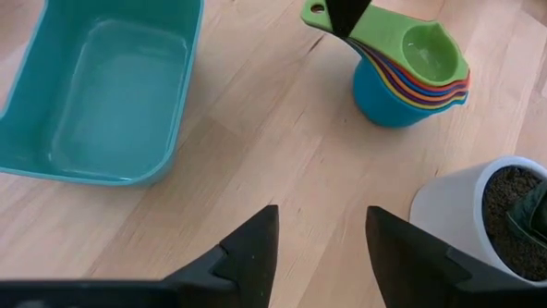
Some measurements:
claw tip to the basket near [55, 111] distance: 21.0 cm
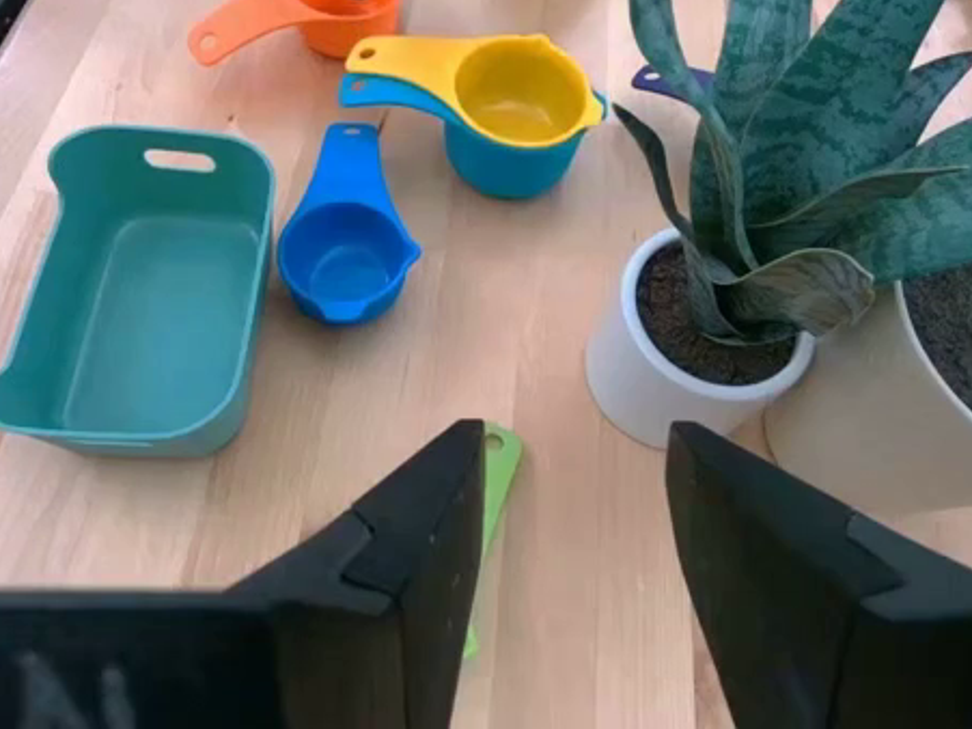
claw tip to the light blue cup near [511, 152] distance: 30.1 cm
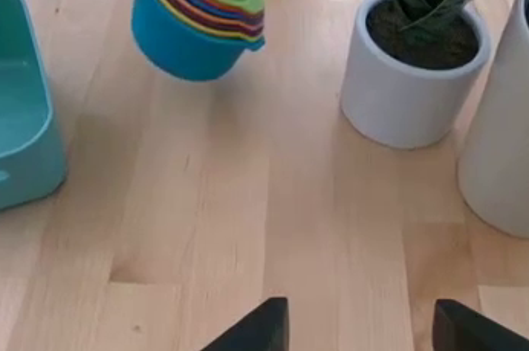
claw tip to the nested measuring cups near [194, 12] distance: 25.1 cm
